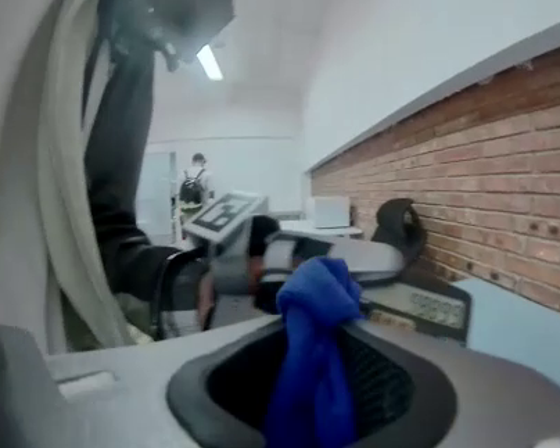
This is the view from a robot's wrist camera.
(1) If I'm looking through this camera, how far away is the surface at [462, 119] in metres? Leave out the unit.
Solution: 0.55
(2) Is the separation between the surface at [347, 168] and the camera under 3 m? (yes/no)
Solution: Yes
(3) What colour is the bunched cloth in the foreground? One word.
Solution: Blue
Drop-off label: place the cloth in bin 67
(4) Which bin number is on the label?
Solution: The label says bin 67.
(5) please estimate depth for the surface at [374, 79]
Report lengths in metres. Leave out the unit.
Solution: 0.94
(6) Say whether the cloth at [312, 394] is located less than 0.05 m from the camera that shot this. (yes/no)
Solution: No
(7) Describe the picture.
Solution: A wrist or gripper camera view shows a blue cloth at a dark opening in a grey surface, with robotic equipment, a brick wall and a person in the background.
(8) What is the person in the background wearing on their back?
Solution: The person is wearing a black backpack.
